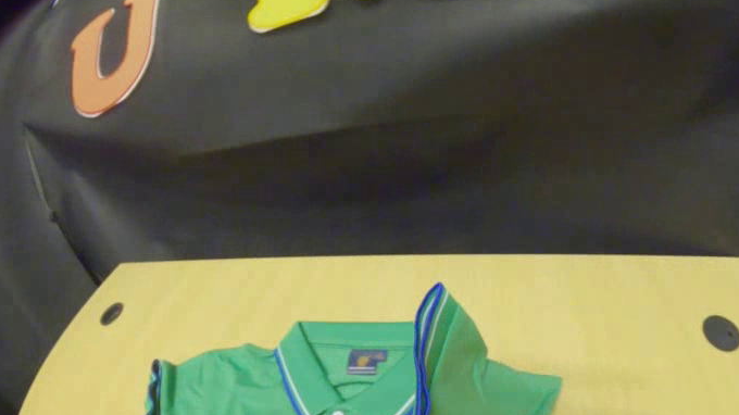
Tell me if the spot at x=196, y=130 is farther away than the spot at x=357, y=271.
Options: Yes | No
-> Yes
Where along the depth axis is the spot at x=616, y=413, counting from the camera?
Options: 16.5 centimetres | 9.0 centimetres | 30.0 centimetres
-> 16.5 centimetres
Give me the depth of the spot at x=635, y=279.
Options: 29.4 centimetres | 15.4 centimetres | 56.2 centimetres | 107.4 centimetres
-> 29.4 centimetres
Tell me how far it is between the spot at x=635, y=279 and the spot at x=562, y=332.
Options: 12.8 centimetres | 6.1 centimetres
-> 12.8 centimetres
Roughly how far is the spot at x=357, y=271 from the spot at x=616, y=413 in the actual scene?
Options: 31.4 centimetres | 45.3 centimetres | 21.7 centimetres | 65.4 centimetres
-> 31.4 centimetres
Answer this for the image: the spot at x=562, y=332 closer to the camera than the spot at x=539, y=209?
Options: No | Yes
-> Yes
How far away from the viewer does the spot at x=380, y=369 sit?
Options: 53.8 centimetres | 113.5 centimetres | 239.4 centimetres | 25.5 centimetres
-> 25.5 centimetres
